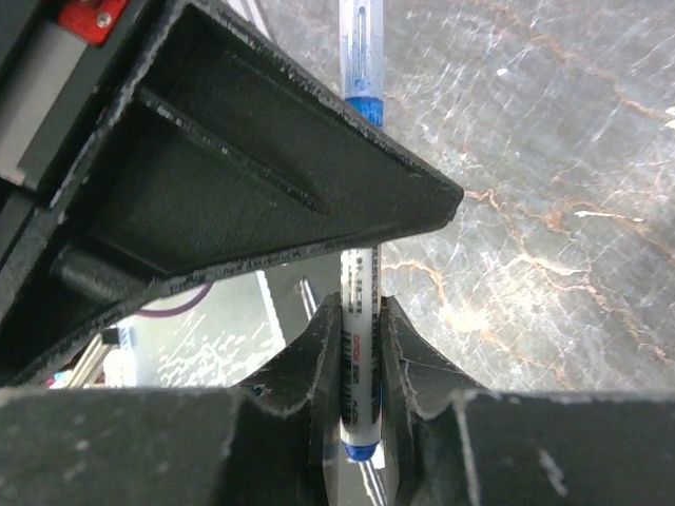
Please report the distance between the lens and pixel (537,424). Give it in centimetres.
3.2 cm, roughly.

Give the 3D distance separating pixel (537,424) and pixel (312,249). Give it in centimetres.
Close to 8.5 cm.

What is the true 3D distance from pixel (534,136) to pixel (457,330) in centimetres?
My estimate is 13.0 cm.

